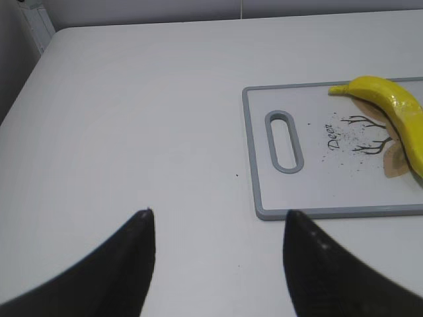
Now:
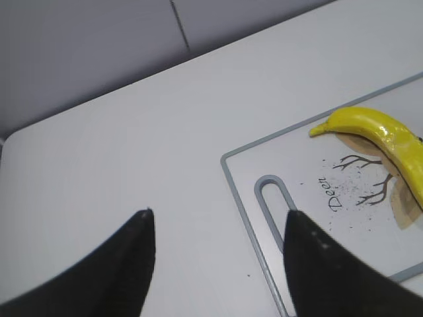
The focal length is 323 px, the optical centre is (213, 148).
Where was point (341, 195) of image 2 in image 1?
[341, 140]
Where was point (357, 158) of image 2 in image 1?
[364, 119]
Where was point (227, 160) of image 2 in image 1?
[248, 91]
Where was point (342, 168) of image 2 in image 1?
[349, 122]
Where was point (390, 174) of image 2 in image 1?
[390, 138]
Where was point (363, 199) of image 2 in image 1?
[360, 148]
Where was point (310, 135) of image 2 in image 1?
[329, 92]
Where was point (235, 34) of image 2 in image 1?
[288, 11]
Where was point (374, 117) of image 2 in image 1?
[391, 87]
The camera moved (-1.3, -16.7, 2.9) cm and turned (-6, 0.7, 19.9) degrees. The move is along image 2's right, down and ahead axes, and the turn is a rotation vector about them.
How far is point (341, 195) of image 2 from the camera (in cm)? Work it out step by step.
Same point in image 1: (341, 140)
Lens distortion: small
Corrected for the turn = (341, 140) rotated by (6, -0.7, -19.9) degrees = (322, 64)
Disparity in y = 64 - 195 = -131 px
Pixels from centre = 64 - 148 = -84 px
Depth = (focal length × move down - pixels from centre × move ahead) / disparity = (323 × (-16.7) - (-84) × 2.9) / (-131) = (-5394.1 - (-243.6)) / (-131) = -5150.5 / (-131) = 39.3 cm
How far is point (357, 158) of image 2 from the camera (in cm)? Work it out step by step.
Same point in image 1: (364, 119)
Lens distortion: small
Corrected for the turn = (364, 119) rotated by (6, -0.7, -19.9) degrees = (338, 35)
Disparity in y = 35 - 158 = -123 px
Pixels from centre = 35 - 148 = -113 px
Depth = (focal length × move down - pixels from centre × move ahead) / disparity = (323 × (-16.7) - (-113) × 2.9) / (-123) = (-5394.1 - (-327.7)) / (-123) = -5066.4 / (-123) = 41.2 cm
